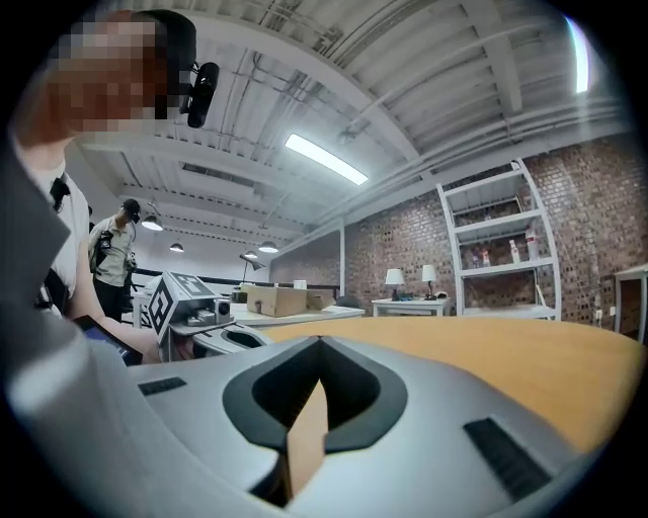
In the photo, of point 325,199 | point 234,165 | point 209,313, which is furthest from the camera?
point 325,199

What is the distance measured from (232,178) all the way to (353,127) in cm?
240.4

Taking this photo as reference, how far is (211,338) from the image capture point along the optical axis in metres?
0.129

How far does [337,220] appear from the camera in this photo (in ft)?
11.871

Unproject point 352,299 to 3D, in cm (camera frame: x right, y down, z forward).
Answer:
(48.6, 65.8, 231.1)

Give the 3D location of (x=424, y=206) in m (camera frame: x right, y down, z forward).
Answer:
(1.597, -0.793, 2.043)

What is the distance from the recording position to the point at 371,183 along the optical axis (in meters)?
2.438

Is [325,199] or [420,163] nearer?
[420,163]

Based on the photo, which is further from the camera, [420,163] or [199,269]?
[199,269]

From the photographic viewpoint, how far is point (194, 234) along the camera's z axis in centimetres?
445.9

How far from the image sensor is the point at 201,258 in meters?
4.523

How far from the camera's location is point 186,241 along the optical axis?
4288 millimetres

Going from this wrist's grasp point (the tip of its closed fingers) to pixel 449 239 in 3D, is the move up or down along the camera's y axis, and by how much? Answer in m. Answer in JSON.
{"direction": "up", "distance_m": 0.308}

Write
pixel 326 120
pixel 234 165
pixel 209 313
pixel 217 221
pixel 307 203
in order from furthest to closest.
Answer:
pixel 217 221, pixel 307 203, pixel 234 165, pixel 326 120, pixel 209 313

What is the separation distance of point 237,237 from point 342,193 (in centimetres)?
406.0

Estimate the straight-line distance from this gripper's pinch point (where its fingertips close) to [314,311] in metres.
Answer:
0.852

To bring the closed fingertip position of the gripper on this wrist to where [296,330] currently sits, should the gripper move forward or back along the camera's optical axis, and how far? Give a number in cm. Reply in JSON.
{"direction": "forward", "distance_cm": 41.6}

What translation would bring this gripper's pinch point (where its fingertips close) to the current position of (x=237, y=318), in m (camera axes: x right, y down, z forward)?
(-0.340, 0.196, 0.453)

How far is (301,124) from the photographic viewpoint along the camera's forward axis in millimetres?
1639

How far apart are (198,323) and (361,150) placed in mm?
2680

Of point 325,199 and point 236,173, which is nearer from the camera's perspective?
point 236,173

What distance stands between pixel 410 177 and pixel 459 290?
179.9 cm

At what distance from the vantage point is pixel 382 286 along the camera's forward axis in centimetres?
249.2

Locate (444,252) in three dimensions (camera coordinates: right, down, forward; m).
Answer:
(1.677, -0.075, 1.748)

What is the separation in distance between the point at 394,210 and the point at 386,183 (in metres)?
0.501

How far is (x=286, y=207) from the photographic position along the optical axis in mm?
3791

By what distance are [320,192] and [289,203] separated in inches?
38.52
